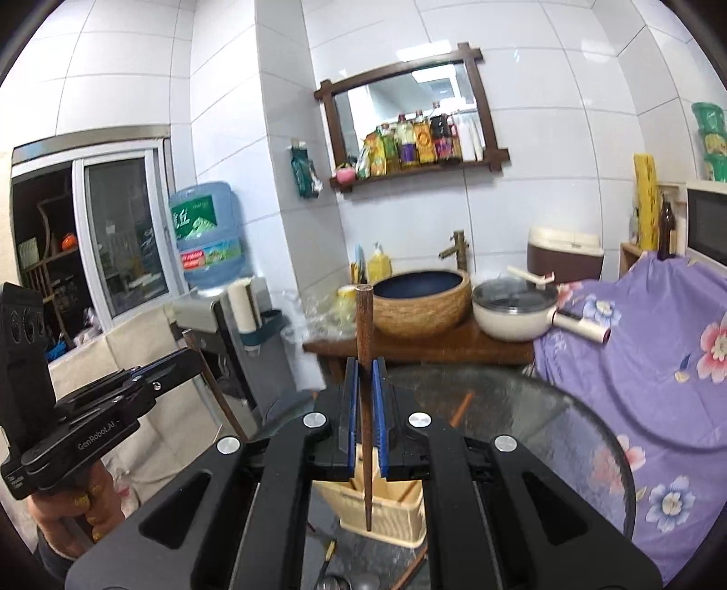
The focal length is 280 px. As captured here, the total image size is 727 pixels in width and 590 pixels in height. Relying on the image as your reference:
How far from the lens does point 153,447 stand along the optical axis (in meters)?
0.801

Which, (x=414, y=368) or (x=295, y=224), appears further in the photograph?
(x=295, y=224)

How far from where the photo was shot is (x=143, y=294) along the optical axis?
93.0cm

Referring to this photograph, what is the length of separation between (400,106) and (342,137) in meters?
0.305

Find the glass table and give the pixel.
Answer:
[545,432]

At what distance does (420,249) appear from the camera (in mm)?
1201

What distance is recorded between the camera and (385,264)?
123.9cm

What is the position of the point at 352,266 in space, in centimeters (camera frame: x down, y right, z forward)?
(-12.3, -4.9, 129.6)

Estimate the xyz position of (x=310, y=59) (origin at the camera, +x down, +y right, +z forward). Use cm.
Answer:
(-119.6, -27.1, 104.1)

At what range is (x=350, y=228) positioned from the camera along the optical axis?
1.309 metres

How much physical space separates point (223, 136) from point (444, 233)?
1038mm

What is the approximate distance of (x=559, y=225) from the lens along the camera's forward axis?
0.908 m

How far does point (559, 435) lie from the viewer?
0.386 metres

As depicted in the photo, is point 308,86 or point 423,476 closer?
point 423,476

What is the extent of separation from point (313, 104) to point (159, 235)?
3.039ft

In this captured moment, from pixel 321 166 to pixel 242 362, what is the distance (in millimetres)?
899

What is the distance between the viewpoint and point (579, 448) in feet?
1.099

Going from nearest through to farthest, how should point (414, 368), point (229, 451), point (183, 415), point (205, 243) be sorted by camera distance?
point (229, 451), point (414, 368), point (205, 243), point (183, 415)
